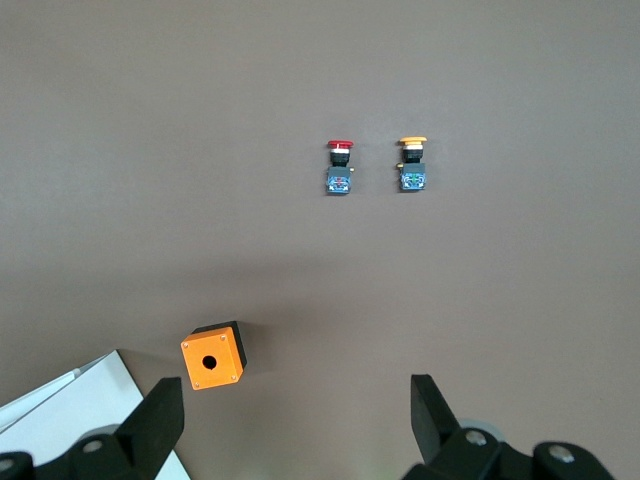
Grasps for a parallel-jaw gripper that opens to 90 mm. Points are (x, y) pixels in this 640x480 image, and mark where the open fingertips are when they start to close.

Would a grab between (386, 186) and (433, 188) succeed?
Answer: Yes

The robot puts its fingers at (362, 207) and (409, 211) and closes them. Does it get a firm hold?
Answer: No

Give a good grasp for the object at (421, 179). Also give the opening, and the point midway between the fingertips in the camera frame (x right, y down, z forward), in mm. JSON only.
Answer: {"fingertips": [[390, 164], [428, 164]], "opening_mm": 57, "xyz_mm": [132, -117, 583]}

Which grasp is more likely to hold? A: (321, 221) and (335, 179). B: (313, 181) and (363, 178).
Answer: B

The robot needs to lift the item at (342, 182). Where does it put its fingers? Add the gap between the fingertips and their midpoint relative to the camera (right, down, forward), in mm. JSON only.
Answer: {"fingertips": [[321, 179], [356, 181]], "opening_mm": 53, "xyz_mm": [25, -93, 590]}

